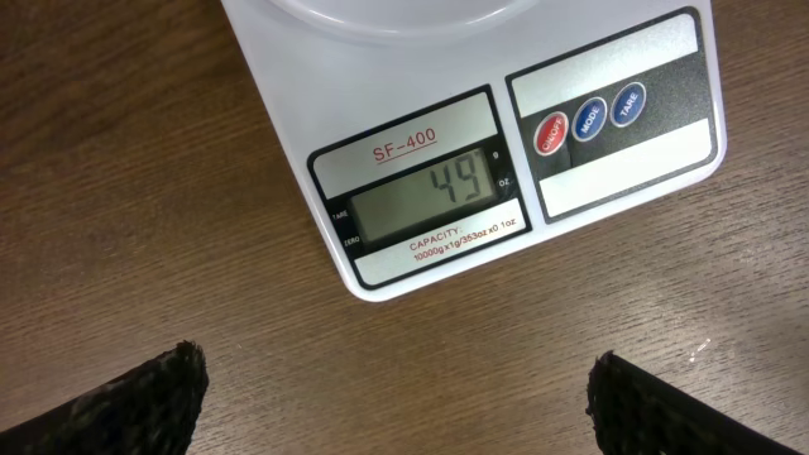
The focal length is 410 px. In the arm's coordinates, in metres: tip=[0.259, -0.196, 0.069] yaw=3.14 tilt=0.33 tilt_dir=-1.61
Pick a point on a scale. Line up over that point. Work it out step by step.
Scale: at (487, 120)
Spot straight below the gripper: (400, 295)
Offset right in the picture ≈ 0.030 m
Offset up in the picture ≈ 0.065 m
Picture right, in the arm's axes = (cos(yaw), sin(yaw)) = (cos(3.14), sin(3.14)) = (-1.000, 0.002)
Picture up, in the arm's axes = (-sin(yaw), cos(yaw)) = (-0.002, -1.000)
Move = offset right × picture right + offset up × picture up = 0.030 × (-1.000, 0.002) + 0.065 × (-0.002, -1.000) = (-0.030, -0.065) m
Target = tip + move = (0.259, -0.196) + (-0.030, -0.065) = (0.229, -0.261) m
Length of the move = √((-0.030)² + (-0.065)²) = 0.072 m
Lined up already (within 0.02 m)? 0.072 ≥ 0.02, so no
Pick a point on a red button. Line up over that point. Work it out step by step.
Red button: at (551, 130)
Spot straight below the gripper: (400, 295)
Offset right in the picture ≈ 0.054 m
Offset up in the picture ≈ 0.062 m
Picture right, in the arm's axes = (cos(yaw), sin(yaw)) = (cos(3.14), sin(3.14)) = (-1.000, 0.002)
Picture up, in the arm's axes = (-sin(yaw), cos(yaw)) = (-0.002, -1.000)
Move = offset right × picture right + offset up × picture up = 0.054 × (-1.000, 0.002) + 0.062 × (-0.002, -1.000) = (-0.054, -0.062) m
Target = tip + move = (0.259, -0.196) + (-0.054, -0.062) = (0.205, -0.258) m
Length of the move = √((-0.054)² + (-0.062)²) = 0.082 m
Lined up already (within 0.02 m)? 0.082 ≥ 0.02, so no
